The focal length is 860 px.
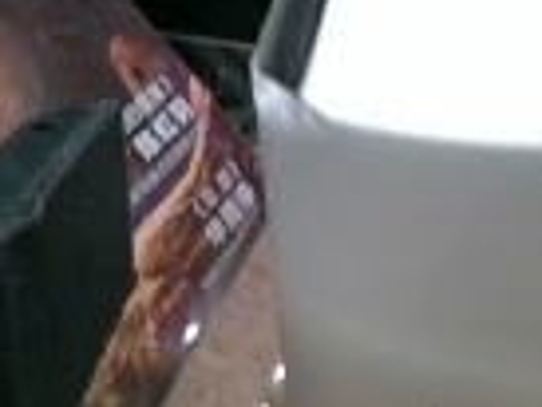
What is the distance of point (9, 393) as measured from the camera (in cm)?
7.5

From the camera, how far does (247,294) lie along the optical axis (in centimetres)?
26.2

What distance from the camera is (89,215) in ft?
0.300

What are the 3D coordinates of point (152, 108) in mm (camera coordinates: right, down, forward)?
(-34, -28, 248)

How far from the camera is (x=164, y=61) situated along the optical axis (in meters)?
0.254

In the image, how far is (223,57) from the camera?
0.884 feet

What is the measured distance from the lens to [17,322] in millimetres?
75

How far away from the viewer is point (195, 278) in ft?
0.820

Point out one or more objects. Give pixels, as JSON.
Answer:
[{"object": "white book", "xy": [472, 148]}]

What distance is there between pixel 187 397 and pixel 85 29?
0.345ft

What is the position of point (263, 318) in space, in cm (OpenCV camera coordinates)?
(-0.2, 3.4, 26.5)

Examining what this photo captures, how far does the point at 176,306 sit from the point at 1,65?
0.261 feet

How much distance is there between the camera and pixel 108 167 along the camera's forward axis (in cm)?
9.8
